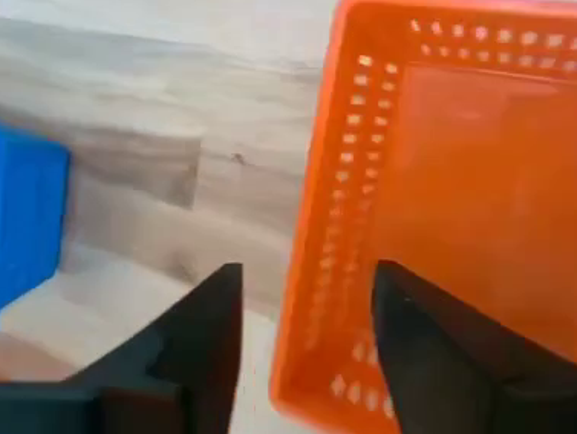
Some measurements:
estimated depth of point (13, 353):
14.7 in
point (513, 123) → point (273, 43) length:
4.5 in
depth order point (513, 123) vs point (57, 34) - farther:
Point (57, 34)
